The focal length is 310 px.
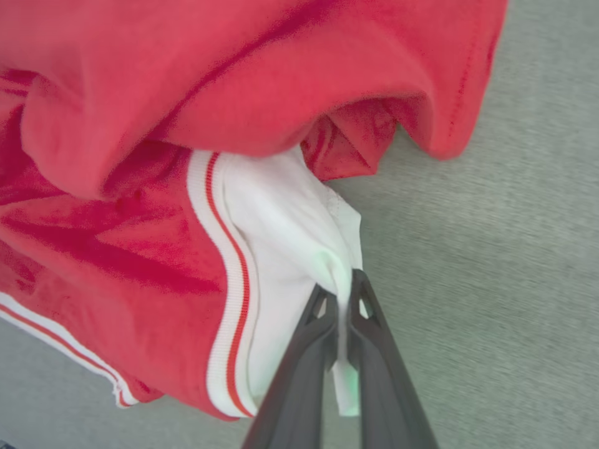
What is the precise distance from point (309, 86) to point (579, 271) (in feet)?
0.471

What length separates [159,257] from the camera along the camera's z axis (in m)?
0.140

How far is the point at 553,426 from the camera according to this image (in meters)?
0.123

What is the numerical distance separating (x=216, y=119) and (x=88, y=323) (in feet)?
0.402

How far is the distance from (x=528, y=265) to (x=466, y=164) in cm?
5.5

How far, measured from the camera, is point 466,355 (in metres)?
0.132

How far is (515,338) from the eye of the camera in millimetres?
128

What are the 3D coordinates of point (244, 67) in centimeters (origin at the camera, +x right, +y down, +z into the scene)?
(-1.5, -4.3, 8.6)

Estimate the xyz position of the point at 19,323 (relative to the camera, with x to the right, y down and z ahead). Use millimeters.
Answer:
(-146, 52, 173)

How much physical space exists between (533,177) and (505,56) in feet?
0.209

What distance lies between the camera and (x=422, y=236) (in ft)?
0.456

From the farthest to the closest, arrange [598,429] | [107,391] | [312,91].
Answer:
[107,391] → [598,429] → [312,91]

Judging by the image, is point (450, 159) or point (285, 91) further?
point (450, 159)

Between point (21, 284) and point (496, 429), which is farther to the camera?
point (21, 284)

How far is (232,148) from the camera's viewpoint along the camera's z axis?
0.311 ft

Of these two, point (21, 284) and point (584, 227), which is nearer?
point (584, 227)

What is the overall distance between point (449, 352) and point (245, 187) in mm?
115

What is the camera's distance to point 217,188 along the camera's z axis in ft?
0.364

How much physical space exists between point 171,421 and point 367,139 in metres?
0.168

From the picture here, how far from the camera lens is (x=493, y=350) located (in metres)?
0.130

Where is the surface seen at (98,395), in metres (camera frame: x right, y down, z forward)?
(-0.107, 0.091, 0.175)

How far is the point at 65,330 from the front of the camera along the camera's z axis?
16.1 cm

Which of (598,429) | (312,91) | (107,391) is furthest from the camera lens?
(107,391)
